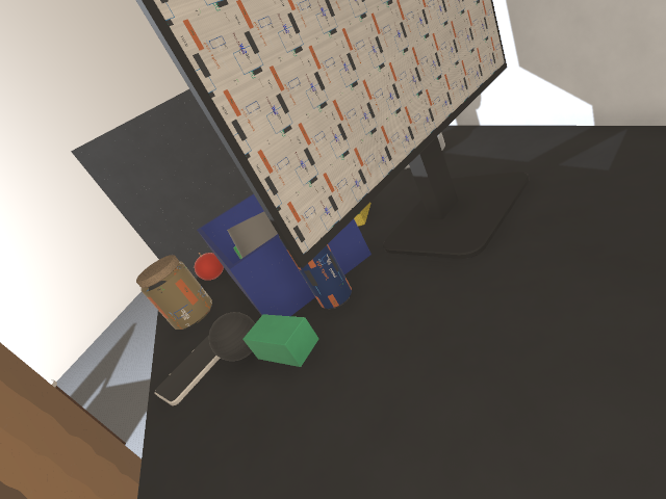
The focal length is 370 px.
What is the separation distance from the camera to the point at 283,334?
0.470 m

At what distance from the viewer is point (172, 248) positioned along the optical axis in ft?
3.769

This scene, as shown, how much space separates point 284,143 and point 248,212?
1.488ft

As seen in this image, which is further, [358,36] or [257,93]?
[358,36]

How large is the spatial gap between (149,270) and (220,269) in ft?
0.545

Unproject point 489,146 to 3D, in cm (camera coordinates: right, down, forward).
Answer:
(32.2, -21.3, 76.6)

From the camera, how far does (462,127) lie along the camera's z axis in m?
0.929

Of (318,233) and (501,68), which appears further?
(501,68)

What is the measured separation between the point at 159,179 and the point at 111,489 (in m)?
0.779

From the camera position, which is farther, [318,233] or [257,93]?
[318,233]

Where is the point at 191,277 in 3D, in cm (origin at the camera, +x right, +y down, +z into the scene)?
(-26.3, 5.1, 69.4)

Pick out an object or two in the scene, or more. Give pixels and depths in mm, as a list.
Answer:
- jar [175,292]: 658 mm
- ball [230,336]: 500 mm
- box [281,339]: 463 mm
- monitor [346,109]: 424 mm

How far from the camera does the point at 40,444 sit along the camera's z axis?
728mm

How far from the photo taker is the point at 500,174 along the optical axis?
62.9cm

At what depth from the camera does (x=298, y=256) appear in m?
0.390

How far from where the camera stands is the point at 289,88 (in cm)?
37.2

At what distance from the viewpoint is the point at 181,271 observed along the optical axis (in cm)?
66.9

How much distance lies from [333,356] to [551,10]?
63.8 cm
